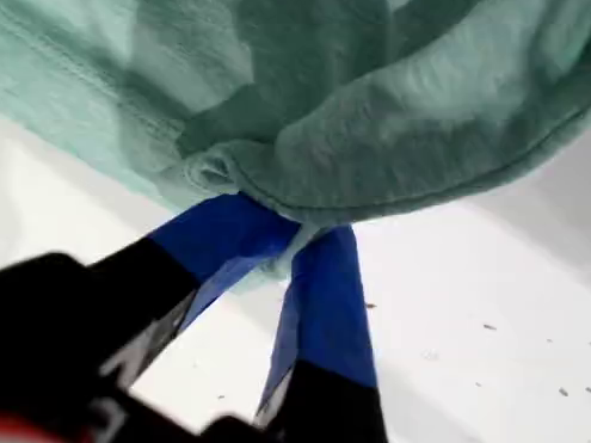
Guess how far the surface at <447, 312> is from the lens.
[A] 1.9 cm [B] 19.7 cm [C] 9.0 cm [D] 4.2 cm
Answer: [B] 19.7 cm
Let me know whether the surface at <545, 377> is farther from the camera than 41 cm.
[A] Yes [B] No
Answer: [B] No
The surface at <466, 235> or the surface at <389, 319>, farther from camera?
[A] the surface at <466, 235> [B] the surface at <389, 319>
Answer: [B] the surface at <389, 319>
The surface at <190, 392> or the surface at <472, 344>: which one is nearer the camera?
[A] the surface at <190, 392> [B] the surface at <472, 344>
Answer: [B] the surface at <472, 344>
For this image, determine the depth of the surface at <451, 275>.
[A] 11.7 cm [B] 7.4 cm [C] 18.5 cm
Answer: [C] 18.5 cm
